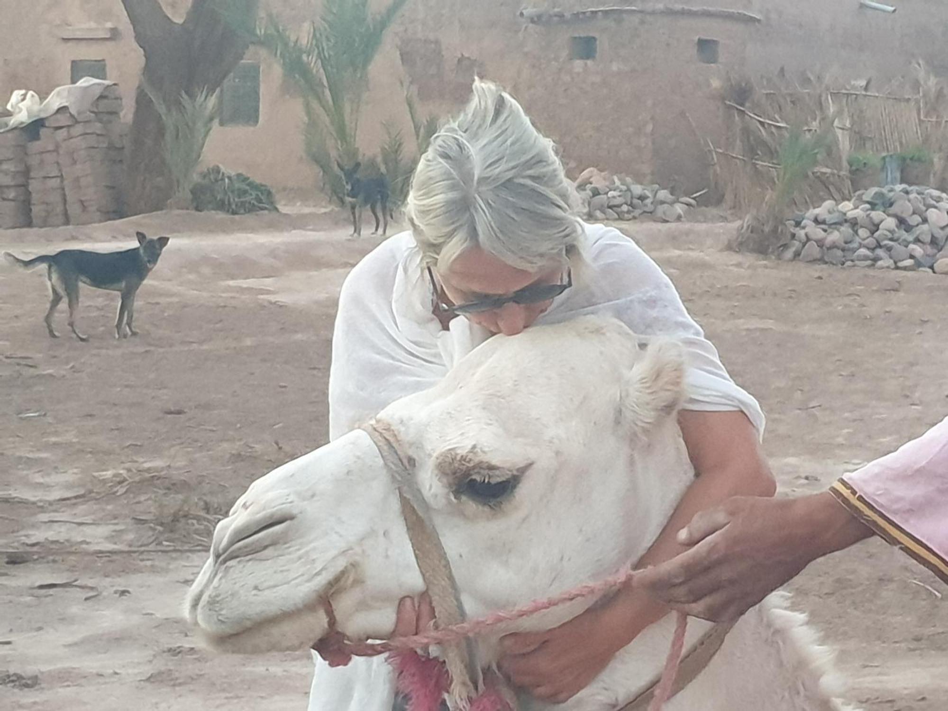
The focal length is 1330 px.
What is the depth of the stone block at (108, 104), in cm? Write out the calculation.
Opposite edges: (92, 105), (122, 106)
True size ≈ 35.3 cm
Size in pixels = √((122 - 92)² + (106 - 105)²) = 30 px
Depth = focal length × true size / size in pixels = 1330 × 35.3 / 30 = 1565.0 cm
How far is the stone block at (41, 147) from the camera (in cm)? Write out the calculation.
Opposite edges: (26, 147), (56, 145)
True size ≈ 33.8 cm
Size in pixels = √((56 - 26)² + (147 - 145)²) = 30 px
Depth = focal length × true size / size in pixels = 1330 × 33.8 / 30 = 1498.5 cm
